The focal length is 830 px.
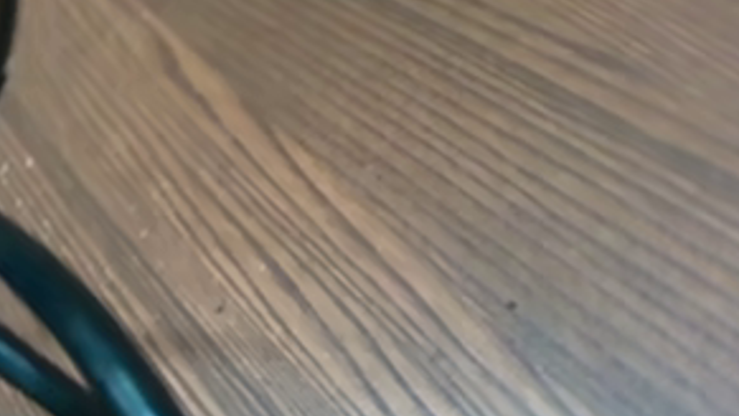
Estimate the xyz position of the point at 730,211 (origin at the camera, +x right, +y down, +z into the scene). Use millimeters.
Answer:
(122, 1, 294)

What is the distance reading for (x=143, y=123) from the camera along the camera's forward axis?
0.332 meters

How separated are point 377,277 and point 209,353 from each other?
0.206ft

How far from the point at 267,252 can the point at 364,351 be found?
0.169 ft

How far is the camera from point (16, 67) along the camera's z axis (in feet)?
1.165

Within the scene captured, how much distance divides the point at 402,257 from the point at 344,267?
21mm

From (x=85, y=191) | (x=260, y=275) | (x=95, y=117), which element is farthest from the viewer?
(x=95, y=117)

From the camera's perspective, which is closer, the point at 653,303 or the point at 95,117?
the point at 653,303

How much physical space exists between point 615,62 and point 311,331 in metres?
0.163

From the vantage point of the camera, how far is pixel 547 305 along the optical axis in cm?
27.9

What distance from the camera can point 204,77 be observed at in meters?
0.344

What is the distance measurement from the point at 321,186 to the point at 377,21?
0.287 feet

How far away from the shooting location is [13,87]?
0.348 metres

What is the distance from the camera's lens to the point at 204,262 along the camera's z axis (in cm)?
29.5

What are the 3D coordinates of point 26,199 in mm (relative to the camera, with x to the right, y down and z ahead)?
(-136, -3, 315)

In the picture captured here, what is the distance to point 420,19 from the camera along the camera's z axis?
354mm

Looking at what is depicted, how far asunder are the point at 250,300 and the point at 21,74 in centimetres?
16.0

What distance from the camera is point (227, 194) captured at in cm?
31.1

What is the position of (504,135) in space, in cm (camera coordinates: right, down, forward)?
(5.0, -2.8, 31.8)

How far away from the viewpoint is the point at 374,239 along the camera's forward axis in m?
0.296

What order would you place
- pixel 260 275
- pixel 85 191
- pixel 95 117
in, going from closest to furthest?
1. pixel 260 275
2. pixel 85 191
3. pixel 95 117

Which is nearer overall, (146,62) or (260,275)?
(260,275)
